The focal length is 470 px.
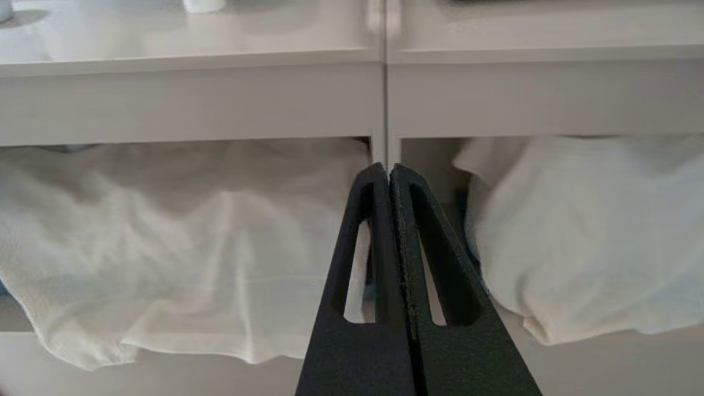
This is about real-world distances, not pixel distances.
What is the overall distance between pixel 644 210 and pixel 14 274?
1042 millimetres

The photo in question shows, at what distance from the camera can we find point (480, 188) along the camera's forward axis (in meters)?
0.760

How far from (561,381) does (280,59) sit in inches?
29.19

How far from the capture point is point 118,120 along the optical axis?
53.6 centimetres

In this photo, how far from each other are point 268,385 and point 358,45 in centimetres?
68.5

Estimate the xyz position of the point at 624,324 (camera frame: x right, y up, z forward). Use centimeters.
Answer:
(43.7, -20.2, 75.4)

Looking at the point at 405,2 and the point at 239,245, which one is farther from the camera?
the point at 239,245

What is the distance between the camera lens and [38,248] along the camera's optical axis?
82.0 centimetres

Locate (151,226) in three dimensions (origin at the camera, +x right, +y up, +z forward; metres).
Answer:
(-0.331, -0.046, 0.775)

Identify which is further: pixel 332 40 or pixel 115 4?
pixel 115 4

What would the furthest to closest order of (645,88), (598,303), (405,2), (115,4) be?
1. (598,303)
2. (115,4)
3. (405,2)
4. (645,88)

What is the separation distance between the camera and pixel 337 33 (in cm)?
50.3

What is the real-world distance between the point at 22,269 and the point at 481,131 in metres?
0.816

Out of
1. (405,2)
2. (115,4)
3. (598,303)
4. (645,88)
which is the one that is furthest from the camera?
(598,303)

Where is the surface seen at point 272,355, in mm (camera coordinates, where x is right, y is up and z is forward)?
(-135, -266, 796)

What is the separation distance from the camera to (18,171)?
0.851 metres

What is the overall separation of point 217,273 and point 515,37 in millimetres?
573

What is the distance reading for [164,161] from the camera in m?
0.836

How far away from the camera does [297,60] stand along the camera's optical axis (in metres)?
0.477

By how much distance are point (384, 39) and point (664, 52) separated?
0.266 metres

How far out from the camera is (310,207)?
2.520 ft

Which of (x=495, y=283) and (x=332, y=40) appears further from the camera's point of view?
(x=495, y=283)

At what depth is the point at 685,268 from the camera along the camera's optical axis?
2.367 feet
